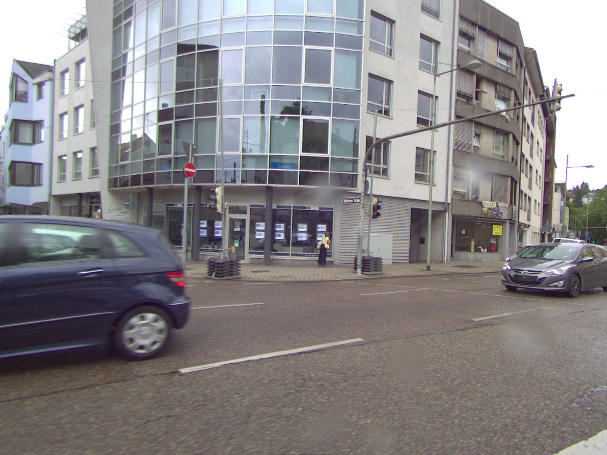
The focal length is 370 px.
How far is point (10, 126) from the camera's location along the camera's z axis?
3141 cm

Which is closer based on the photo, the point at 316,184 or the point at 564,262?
the point at 564,262

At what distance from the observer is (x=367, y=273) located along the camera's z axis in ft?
47.0

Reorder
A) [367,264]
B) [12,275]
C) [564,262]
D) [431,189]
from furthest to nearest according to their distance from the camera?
[431,189], [367,264], [564,262], [12,275]

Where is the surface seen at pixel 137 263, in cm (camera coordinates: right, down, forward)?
(-189, 39, 424)

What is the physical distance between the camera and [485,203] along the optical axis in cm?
2426

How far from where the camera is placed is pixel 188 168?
1514 cm

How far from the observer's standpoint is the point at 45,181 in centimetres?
2900

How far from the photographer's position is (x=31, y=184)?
3074cm

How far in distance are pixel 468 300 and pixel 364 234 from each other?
972 cm

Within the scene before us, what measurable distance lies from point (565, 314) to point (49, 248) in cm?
867

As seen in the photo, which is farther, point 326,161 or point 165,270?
point 326,161

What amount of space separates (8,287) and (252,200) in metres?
14.4

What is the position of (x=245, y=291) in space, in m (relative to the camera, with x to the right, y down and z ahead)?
(-1.43, 1.53, 9.22)

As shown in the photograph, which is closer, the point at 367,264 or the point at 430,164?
the point at 367,264

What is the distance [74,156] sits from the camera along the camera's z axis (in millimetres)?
26338

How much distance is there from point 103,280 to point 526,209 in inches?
1569

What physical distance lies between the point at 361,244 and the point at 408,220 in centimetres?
385

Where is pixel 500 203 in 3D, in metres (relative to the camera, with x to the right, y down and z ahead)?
(13.22, -1.55, 25.13)

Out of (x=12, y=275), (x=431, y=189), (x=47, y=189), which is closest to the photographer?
(x=12, y=275)

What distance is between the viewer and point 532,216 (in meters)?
39.3

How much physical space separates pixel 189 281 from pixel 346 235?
46.7ft

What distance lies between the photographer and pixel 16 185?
3081 cm
